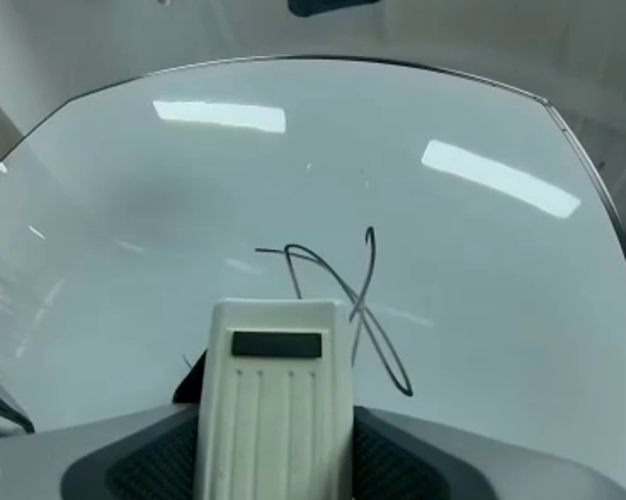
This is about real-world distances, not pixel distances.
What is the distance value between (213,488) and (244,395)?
0.034 m

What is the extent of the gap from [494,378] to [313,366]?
0.486 ft

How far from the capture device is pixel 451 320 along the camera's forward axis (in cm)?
17.6

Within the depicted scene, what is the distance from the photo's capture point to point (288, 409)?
0.075 m

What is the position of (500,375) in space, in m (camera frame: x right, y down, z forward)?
(0.134, 0.082, 0.149)

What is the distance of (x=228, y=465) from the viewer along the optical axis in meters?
0.063

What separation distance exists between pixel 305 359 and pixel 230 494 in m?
0.053

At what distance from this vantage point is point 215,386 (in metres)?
0.078

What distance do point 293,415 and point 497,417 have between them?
0.155 meters

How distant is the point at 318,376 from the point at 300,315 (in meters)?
0.024

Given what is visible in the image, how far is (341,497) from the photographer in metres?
0.059

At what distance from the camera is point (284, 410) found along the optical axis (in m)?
0.075

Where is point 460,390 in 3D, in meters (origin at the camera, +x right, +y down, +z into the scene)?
(0.101, 0.090, 0.146)

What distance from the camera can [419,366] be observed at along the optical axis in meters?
0.159

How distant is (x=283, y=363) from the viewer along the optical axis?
0.277ft

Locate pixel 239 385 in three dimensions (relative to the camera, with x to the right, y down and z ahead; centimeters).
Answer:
(-2.5, 4.7, 7.9)

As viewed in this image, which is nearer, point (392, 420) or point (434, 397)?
point (392, 420)

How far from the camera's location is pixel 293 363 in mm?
85

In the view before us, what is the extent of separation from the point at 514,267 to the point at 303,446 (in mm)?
230
